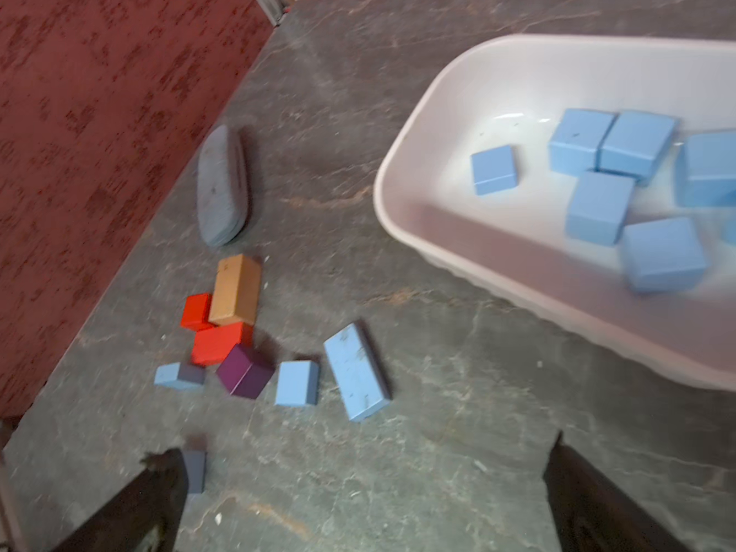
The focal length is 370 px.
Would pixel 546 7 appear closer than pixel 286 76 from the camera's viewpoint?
Yes

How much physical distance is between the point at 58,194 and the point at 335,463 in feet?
1.621

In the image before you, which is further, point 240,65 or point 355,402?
point 240,65

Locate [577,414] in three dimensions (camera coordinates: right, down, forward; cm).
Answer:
(12.1, 7.4, 21.9)

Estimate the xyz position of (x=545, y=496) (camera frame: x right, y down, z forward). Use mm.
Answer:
(98, 114, 212)

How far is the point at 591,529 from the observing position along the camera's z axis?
81mm

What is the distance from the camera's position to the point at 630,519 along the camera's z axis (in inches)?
2.84

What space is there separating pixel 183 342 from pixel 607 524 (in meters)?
0.392

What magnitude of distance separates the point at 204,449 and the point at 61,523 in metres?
0.182

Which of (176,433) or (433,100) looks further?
(176,433)

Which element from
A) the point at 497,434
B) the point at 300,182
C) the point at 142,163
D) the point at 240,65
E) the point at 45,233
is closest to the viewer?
the point at 497,434

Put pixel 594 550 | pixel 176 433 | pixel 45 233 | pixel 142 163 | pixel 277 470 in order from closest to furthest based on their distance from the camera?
pixel 594 550 < pixel 277 470 < pixel 176 433 < pixel 45 233 < pixel 142 163

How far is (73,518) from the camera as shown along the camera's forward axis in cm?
35.8

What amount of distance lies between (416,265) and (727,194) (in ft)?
0.623

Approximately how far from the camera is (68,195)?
1.601 feet

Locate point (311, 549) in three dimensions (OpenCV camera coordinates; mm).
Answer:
(-38, 171, 254)

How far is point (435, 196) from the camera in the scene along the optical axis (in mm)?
309

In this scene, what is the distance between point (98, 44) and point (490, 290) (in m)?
0.557

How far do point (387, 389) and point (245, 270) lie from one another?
17.2 centimetres

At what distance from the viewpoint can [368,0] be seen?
481mm

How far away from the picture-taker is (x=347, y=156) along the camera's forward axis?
38.4 cm

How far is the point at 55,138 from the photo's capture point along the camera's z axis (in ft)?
1.504

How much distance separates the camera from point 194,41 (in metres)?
0.552
